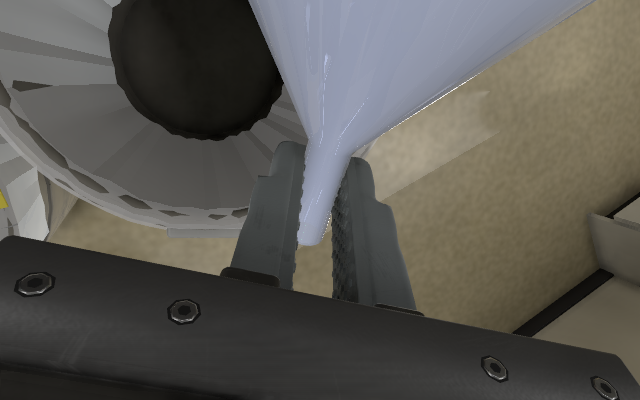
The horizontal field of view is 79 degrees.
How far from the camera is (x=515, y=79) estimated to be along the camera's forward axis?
1.080 meters

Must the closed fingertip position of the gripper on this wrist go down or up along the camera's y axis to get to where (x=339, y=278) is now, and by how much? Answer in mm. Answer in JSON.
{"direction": "down", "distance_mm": 33}

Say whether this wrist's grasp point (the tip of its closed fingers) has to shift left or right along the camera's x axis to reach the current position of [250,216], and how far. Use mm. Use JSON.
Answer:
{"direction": "left", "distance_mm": 18}

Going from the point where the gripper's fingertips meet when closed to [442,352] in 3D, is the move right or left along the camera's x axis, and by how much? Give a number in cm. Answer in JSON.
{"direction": "right", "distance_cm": 2.0}

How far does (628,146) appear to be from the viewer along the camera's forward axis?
4.174ft

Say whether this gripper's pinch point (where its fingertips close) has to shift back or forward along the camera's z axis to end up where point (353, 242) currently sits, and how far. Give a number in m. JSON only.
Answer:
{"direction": "back", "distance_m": 0.048}

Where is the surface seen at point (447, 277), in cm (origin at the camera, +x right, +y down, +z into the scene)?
(38.9, 23.6, 119.1)

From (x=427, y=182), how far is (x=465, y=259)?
295 millimetres

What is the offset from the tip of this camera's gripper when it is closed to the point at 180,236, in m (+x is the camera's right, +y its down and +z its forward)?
(-0.150, 0.050, 0.269)

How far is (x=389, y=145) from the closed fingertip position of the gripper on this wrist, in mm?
895

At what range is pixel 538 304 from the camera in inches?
52.79

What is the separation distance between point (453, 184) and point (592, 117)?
508 mm

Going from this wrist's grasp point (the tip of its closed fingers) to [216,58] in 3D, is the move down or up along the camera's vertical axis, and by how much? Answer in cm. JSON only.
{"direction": "up", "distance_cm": 29.3}

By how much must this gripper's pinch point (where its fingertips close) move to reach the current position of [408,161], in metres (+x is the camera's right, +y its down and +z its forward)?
(0.237, -0.092, 0.895)

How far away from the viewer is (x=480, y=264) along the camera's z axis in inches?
47.91

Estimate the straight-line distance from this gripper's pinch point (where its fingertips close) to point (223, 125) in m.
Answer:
0.775

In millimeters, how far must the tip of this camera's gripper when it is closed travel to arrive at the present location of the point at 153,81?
785

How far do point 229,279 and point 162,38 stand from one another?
2.846 ft

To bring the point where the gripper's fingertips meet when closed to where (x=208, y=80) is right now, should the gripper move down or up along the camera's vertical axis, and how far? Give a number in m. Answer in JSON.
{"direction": "up", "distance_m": 0.248}

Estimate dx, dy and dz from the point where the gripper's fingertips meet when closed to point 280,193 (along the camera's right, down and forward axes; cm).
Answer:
(-1.1, 0.9, -4.0)
